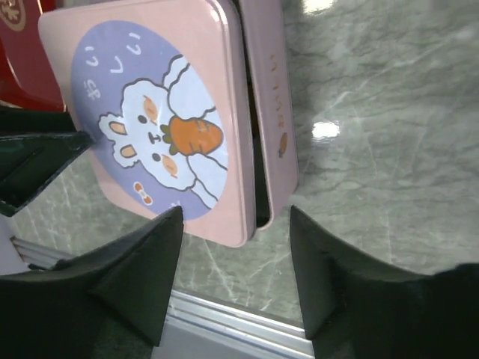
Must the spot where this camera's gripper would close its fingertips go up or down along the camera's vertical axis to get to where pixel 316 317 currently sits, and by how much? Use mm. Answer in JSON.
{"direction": "down", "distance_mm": 23}

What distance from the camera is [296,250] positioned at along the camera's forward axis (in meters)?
0.122

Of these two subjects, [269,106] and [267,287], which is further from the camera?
[267,287]

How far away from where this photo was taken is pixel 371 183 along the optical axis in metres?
0.234

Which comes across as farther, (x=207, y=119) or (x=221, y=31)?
(x=207, y=119)

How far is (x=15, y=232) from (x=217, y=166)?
27.93 inches

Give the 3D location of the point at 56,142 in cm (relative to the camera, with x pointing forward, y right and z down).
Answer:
(23.9, -15.4, -2.9)

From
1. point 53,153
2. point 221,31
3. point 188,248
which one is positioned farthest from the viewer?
point 188,248

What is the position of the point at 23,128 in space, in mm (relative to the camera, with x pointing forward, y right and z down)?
(266, -203, -45)

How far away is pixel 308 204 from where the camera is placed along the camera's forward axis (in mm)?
270

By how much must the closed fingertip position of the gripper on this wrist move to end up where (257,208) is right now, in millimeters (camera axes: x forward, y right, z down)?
(78, 15, 5)

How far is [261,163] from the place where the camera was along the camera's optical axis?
207 millimetres

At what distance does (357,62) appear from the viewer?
0.200 m

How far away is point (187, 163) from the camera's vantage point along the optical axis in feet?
0.727

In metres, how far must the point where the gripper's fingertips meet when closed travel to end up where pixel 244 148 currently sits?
0.059

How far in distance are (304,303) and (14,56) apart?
455mm

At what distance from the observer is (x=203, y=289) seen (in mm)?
413

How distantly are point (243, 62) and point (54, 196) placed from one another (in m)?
0.466

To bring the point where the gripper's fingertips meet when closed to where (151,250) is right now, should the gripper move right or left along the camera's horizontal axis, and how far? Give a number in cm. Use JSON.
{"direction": "left", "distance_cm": 2.6}

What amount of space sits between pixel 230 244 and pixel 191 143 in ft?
0.282

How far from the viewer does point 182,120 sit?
205 mm

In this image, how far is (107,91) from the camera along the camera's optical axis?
0.747ft

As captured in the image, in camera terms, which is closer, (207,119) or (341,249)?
(341,249)

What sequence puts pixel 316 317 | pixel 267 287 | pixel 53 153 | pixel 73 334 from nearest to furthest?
1. pixel 73 334
2. pixel 316 317
3. pixel 53 153
4. pixel 267 287

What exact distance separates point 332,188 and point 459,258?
11.1 centimetres

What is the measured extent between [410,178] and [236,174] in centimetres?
13.0

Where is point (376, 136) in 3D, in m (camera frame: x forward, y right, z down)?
(0.216, 0.097, -0.031)
